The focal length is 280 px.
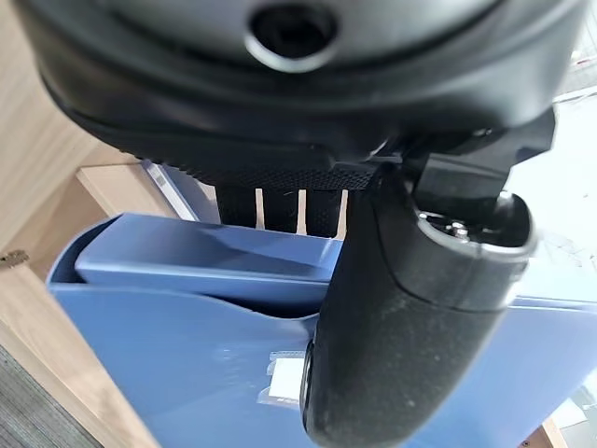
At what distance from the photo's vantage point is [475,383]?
5.87 inches

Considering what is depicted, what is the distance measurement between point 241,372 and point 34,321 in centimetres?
67.8

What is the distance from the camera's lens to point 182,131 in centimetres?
6.1

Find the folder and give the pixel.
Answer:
[176, 355]

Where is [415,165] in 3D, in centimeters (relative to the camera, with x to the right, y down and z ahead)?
(2.2, -1.5, 6.0)

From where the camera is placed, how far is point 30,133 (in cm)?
31.6

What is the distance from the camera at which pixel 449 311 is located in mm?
60

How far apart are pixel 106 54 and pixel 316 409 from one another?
0.328ft

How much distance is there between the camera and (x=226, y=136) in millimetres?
62

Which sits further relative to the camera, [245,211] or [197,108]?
[245,211]

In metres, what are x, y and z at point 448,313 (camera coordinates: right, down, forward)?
(0.029, 0.017, 0.061)

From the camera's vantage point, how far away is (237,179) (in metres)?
0.087

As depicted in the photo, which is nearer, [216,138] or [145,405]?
[216,138]

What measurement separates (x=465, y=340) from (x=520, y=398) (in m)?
0.151

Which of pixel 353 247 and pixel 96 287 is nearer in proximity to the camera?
pixel 353 247

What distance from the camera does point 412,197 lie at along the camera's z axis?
6.1 cm

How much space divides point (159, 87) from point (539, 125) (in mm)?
75

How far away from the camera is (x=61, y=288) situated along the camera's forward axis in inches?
3.62
